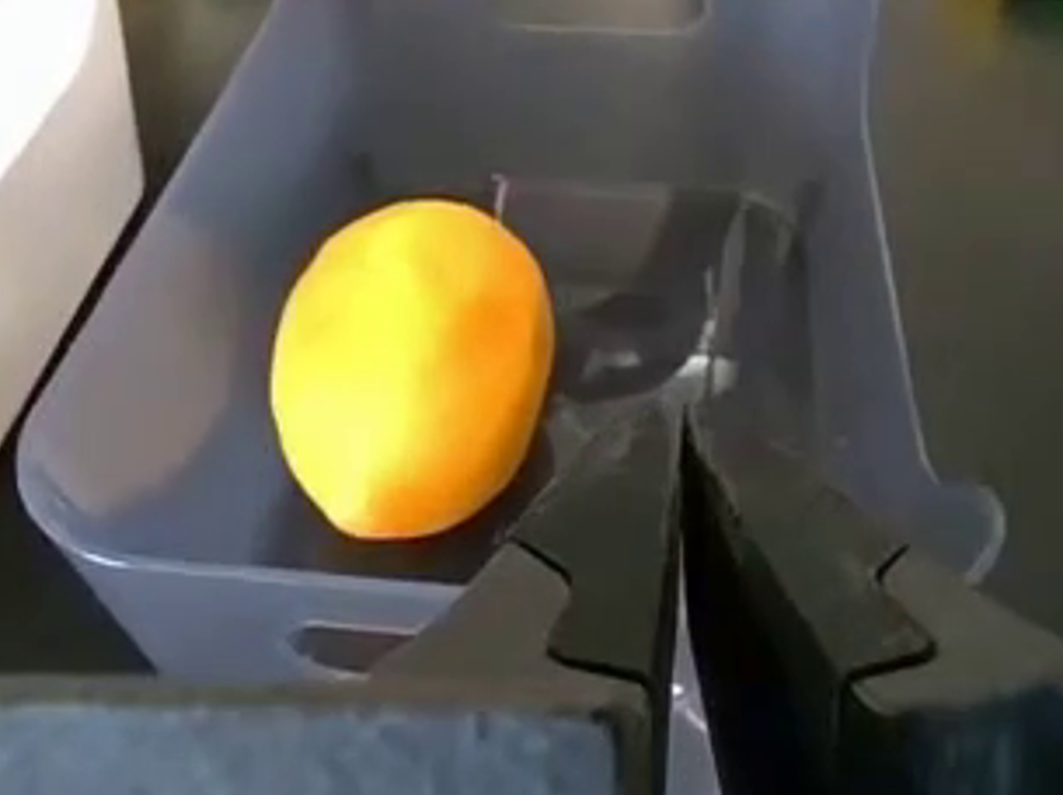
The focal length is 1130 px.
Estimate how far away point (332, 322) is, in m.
0.21
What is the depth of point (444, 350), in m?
0.21
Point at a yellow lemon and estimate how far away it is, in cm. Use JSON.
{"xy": [416, 315], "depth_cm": 21.0}
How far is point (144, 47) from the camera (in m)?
0.39
